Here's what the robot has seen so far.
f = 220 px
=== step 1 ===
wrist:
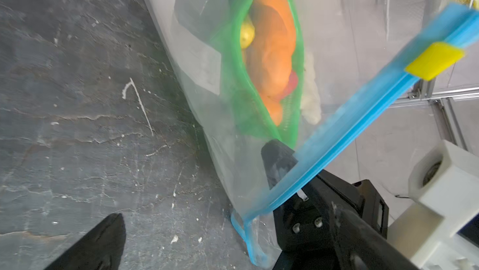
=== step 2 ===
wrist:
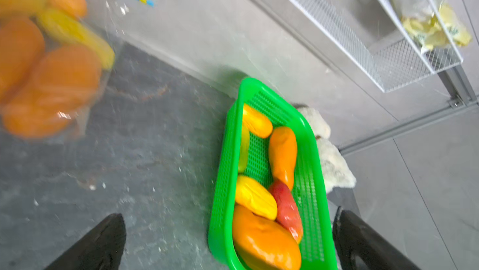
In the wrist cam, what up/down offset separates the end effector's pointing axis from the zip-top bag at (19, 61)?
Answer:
The vertical component of the zip-top bag at (19, 61)'s offset from the gripper axis, in the wrist image, is 16 mm up.
